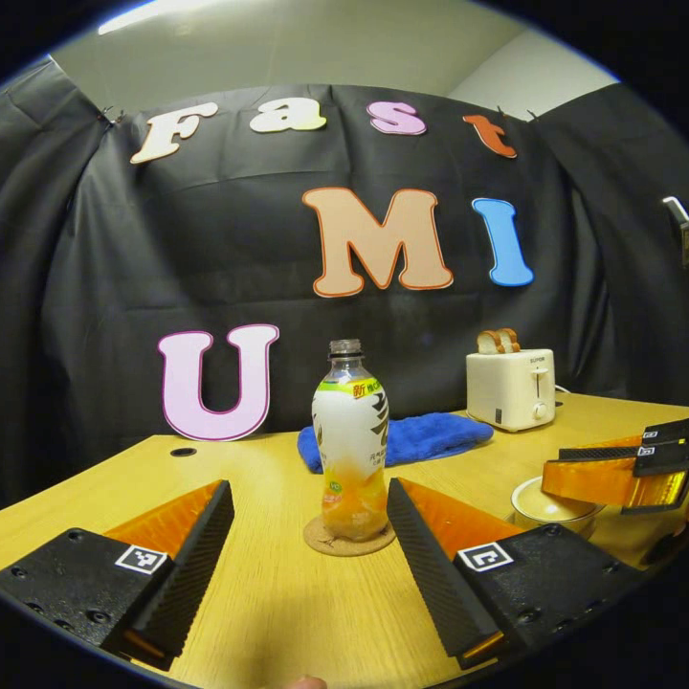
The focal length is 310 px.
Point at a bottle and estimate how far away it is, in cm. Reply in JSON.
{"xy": [351, 398], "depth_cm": 21.6}
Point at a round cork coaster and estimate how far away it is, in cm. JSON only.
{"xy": [334, 546], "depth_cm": 23.0}
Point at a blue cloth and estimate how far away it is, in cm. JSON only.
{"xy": [428, 436], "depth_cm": 45.5}
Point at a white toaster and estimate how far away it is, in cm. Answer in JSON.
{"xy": [508, 376], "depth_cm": 46.3}
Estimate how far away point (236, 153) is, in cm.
66.9
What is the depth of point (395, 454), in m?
0.421
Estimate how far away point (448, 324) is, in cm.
69.5
